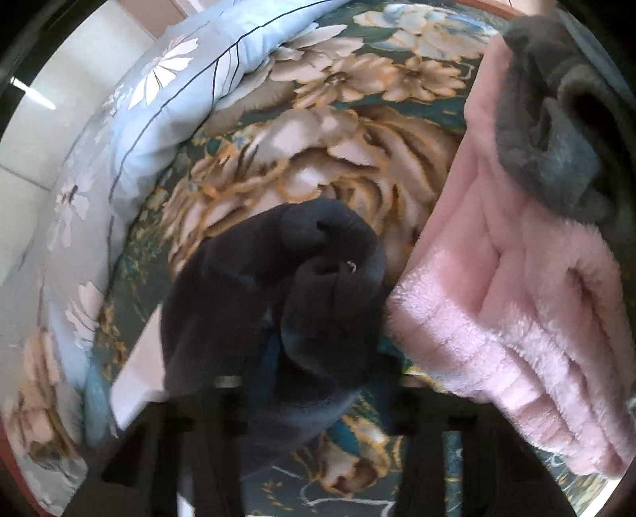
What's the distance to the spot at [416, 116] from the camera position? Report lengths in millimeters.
135 mm.
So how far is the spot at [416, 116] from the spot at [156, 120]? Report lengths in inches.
10.0 in.
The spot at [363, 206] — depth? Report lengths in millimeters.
133 mm.
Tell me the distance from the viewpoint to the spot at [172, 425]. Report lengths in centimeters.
6.3 cm.
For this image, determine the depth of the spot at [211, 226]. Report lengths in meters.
0.175 m.
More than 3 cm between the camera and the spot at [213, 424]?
Yes.
